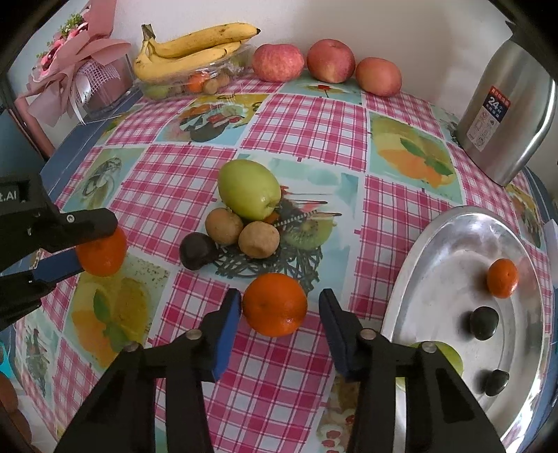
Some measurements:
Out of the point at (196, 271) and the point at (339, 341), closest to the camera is the point at (339, 341).
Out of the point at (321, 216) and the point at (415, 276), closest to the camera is the point at (415, 276).
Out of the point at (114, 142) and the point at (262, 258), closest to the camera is the point at (262, 258).
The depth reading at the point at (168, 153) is 7.9 inches.
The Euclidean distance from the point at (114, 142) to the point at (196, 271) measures 10.6 inches.
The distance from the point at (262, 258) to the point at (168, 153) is 6.6 inches.
